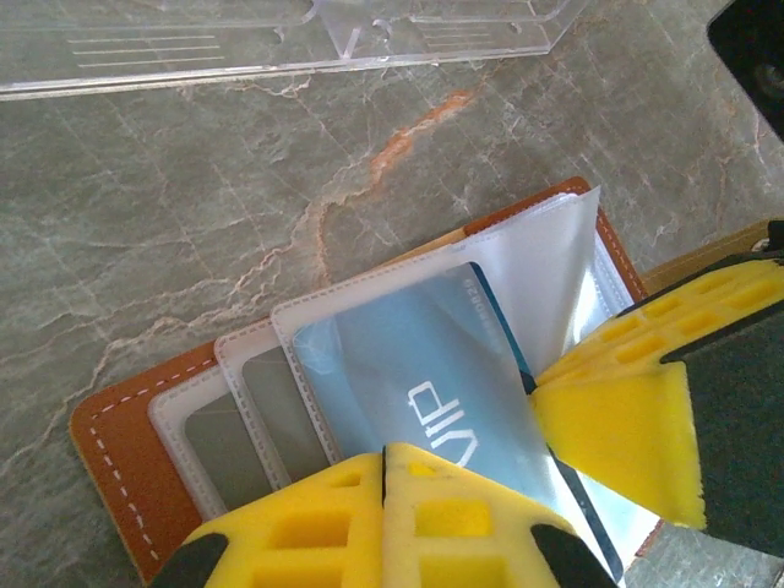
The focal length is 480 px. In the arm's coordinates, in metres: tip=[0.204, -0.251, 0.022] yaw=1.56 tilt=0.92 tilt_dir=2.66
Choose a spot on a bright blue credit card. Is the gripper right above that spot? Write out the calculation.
Bright blue credit card: pixel (418, 366)
Going straight down, the gripper lands at: (359, 472)
Gap right in the picture ≈ 0.009 m
Gap up in the picture ≈ 0.022 m
Picture right, in the arm's axes = (cos(yaw), sin(yaw)) = (cos(1.56), sin(1.56)) = (0.011, 1.000)
Picture up, in the arm's axes = (-sin(yaw), cos(yaw)) = (-1.000, 0.011)
Move = gap right × picture right + gap up × picture up = 0.009 × (0.011, 1.000) + 0.022 × (-1.000, 0.011) = (-0.022, 0.009) m
New position = tip + move = (0.204, -0.251) + (-0.022, 0.009) = (0.182, -0.242) m
Distance to move = √((-0.022)² + 0.009²) = 0.024 m
Lined up (within 0.02 m)? 0.024 ≥ 0.02, so no
